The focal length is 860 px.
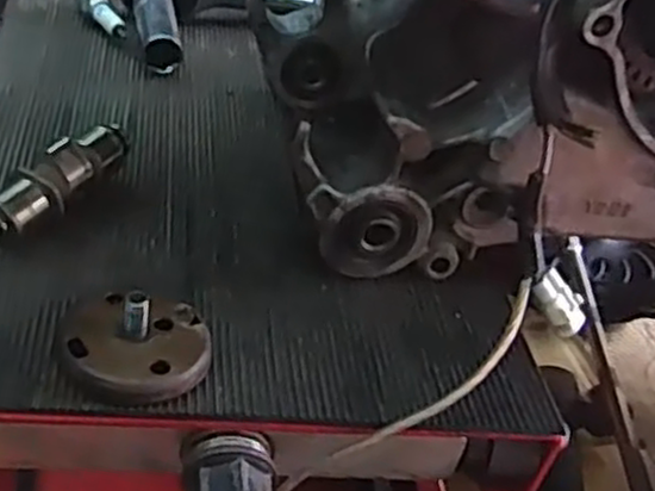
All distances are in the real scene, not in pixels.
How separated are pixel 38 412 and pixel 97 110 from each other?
0.189 metres

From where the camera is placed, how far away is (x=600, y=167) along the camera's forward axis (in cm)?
31.4

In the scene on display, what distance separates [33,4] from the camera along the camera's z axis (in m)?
0.482

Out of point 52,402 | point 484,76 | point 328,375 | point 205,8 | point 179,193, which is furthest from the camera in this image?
point 205,8

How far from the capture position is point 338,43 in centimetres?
41.7

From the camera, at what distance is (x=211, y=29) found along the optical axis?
49.5cm

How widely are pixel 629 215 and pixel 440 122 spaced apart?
3.20 inches

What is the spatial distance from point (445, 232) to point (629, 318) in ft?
0.986

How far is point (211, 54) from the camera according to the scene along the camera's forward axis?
471 millimetres

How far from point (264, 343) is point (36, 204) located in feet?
0.327

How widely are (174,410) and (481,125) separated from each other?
0.144 metres

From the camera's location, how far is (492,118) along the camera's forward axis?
1.006 ft

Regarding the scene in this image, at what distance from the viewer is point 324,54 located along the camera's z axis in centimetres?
42.1

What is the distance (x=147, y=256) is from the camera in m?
0.323

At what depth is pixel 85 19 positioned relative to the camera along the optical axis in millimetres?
472

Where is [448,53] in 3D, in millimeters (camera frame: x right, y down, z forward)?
(45, -73, 337)

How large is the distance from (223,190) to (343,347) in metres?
0.103

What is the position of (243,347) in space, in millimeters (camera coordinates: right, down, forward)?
(-29, 35, 289)

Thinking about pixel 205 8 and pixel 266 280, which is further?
pixel 205 8

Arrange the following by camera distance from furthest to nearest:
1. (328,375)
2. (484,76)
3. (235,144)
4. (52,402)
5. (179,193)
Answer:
1. (235,144)
2. (179,193)
3. (484,76)
4. (328,375)
5. (52,402)

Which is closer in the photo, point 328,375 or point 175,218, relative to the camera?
point 328,375

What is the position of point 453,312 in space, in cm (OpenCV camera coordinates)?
(4.8, 2.6, 33.1)
